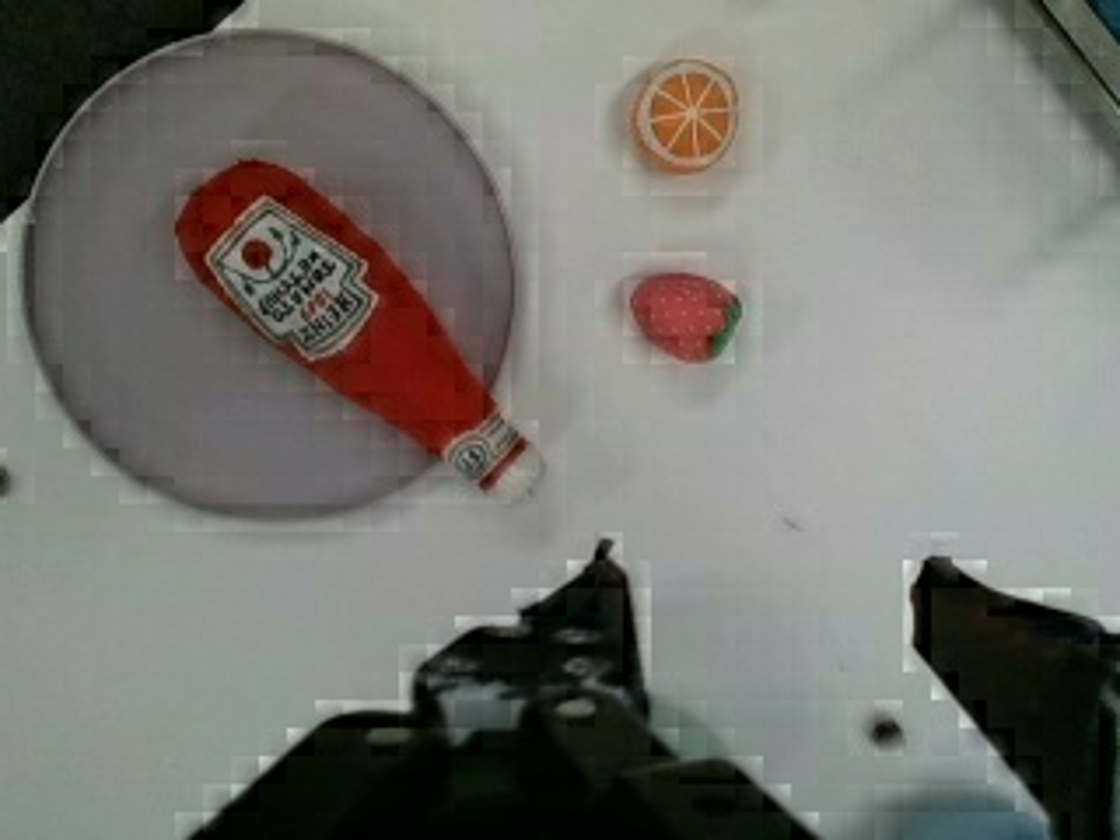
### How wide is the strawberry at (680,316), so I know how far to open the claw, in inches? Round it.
Roughly 2 inches.

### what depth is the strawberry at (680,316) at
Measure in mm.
Around 530 millimetres.

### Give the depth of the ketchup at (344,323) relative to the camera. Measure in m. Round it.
It's 0.49 metres away.

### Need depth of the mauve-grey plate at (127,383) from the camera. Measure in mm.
The depth is 529 millimetres.

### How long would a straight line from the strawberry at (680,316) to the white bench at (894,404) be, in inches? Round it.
Best guess: 5 inches.

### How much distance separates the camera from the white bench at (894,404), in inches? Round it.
It's about 22 inches away.

